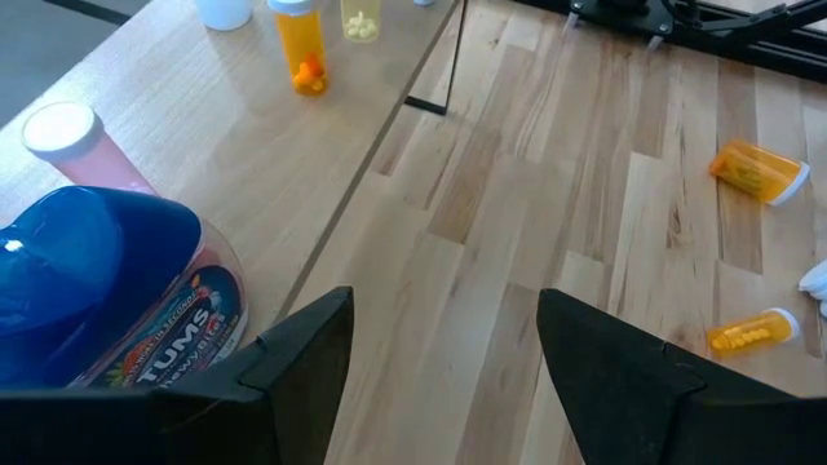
which is farther from the gripper fingertips, the orange white-capped bottle @ x=768, y=175 or the blue-lidded bottle @ x=124, y=302?

The orange white-capped bottle.

Which is it in the photo: is the blue-lidded bottle @ x=124, y=302 to the left or to the right of the orange pill bottle @ x=314, y=72?

Left.

Is the orange pill bottle @ x=314, y=72 located up or down from the orange white-capped bottle @ x=768, y=175, as seen in the picture?

Up.

To be at the blue-lidded bottle @ x=124, y=302, must the orange pill bottle @ x=314, y=72 go farther from the camera or closer to it?

Closer.

